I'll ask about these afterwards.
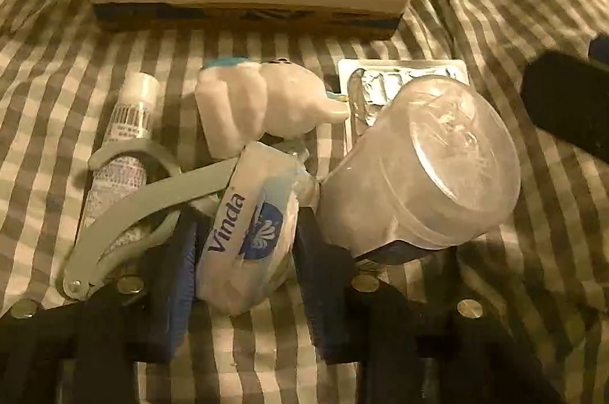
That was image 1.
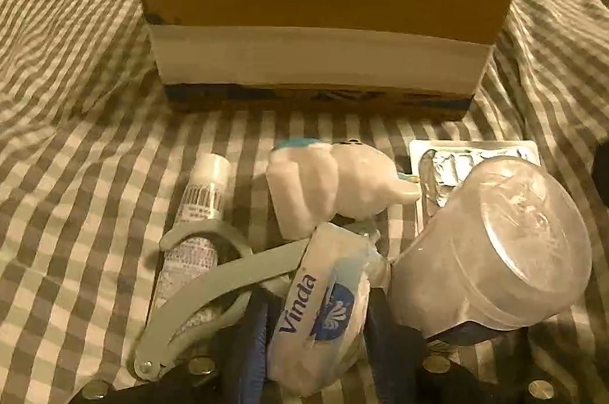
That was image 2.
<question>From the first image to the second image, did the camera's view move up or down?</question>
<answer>up</answer>
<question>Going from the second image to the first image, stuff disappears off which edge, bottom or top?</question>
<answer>top</answer>
